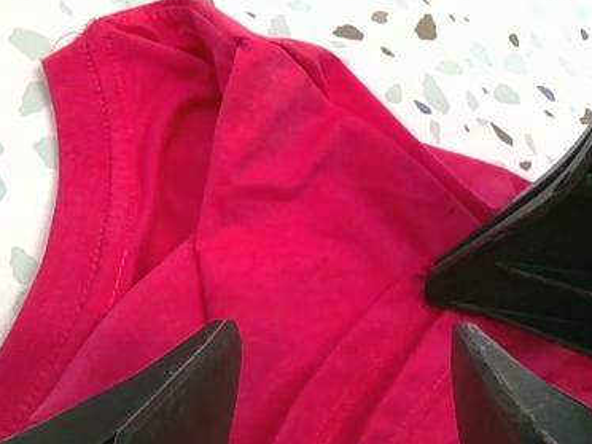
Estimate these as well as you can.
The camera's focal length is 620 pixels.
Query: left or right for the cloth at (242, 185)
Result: The cloth at (242, 185)? left.
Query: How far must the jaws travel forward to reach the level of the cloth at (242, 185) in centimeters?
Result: That'd be 8.6 centimetres.
